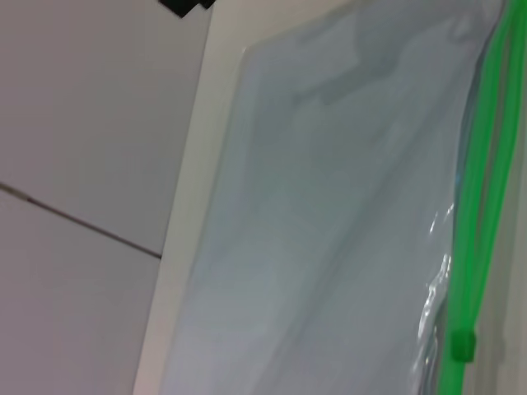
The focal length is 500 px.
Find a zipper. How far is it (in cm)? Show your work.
Pixel: (473, 223)
Endpoints: (458, 193), (503, 200)
Span in the image = √((503 - 458)² + (200 - 193)²) = 46 px
Actual span ≈ 2.2 cm
Depth = focal length × actual span / span in the image = 500 × 2.2 / 46 = 23.9 cm
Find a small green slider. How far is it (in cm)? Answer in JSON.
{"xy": [463, 346], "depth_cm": 22.4}
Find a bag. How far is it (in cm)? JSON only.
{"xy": [329, 214], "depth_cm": 31.1}
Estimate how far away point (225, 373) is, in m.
0.315
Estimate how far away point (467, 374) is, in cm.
21.7
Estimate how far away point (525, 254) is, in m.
0.222
